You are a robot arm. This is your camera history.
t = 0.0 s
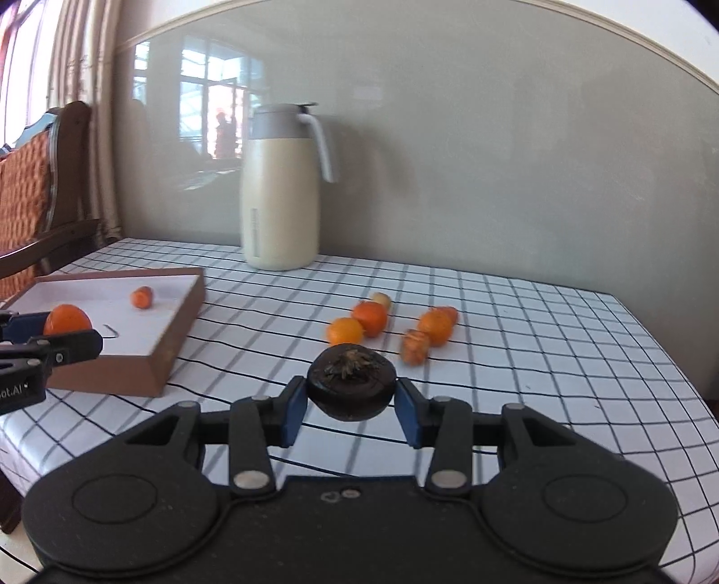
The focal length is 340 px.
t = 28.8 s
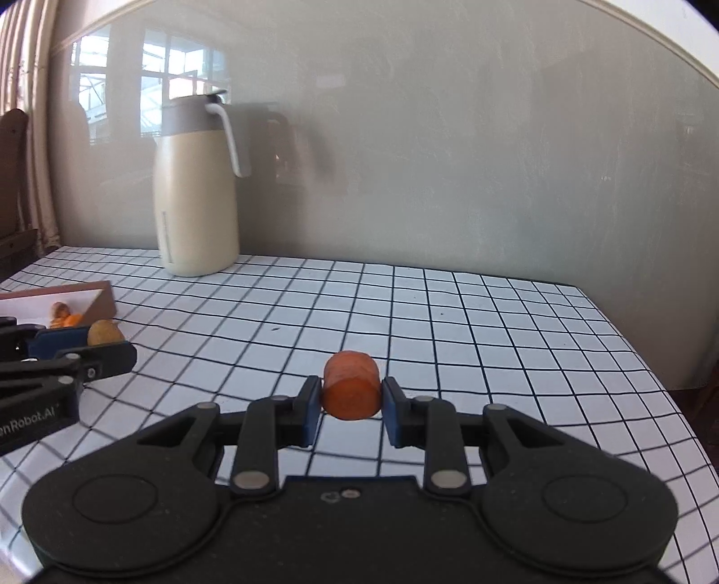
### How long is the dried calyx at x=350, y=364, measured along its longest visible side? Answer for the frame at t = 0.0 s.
It's 0.8 inches long.

